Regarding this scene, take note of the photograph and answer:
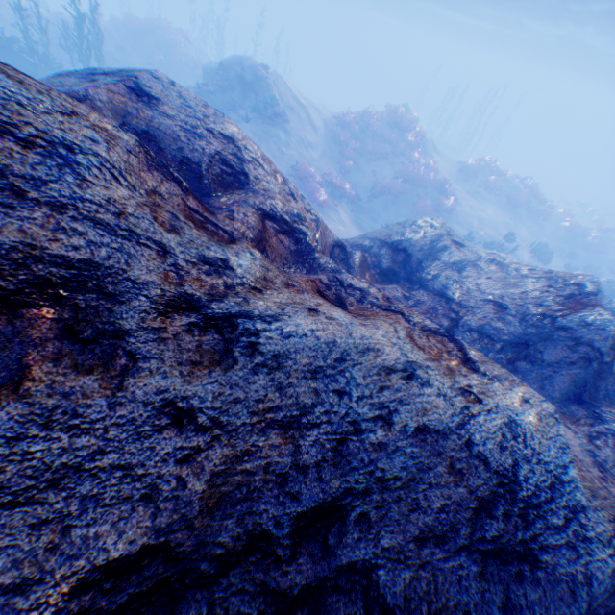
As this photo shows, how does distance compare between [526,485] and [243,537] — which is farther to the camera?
[526,485]

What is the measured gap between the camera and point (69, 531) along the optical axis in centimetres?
149

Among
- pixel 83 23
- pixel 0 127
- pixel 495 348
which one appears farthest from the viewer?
pixel 83 23

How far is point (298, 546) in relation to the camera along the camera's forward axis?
6.61ft

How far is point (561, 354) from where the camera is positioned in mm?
4898

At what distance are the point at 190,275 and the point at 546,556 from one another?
10.3 ft

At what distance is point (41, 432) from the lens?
1.54 metres

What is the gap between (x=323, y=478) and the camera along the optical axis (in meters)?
2.15

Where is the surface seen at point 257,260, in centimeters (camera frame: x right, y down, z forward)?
(-49, -45, 300)

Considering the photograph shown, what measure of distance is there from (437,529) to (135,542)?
1.91m

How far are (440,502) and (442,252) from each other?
21.7 ft

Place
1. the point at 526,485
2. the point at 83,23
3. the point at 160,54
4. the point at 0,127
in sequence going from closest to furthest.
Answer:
the point at 0,127, the point at 526,485, the point at 83,23, the point at 160,54

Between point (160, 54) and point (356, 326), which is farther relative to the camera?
point (160, 54)

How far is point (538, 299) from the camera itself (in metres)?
5.83

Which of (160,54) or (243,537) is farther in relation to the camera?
(160,54)

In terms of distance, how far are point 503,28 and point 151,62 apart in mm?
37382

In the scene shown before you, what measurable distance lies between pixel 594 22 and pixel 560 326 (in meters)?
33.5

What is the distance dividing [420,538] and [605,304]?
7.77 metres

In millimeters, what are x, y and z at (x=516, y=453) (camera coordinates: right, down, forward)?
(1628, 1134, 2395)

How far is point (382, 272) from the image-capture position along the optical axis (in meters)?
7.01

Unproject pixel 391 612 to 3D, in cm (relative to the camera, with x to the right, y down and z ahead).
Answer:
(54, 196, 198)

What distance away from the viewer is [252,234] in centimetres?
369

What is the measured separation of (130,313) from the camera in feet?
6.39
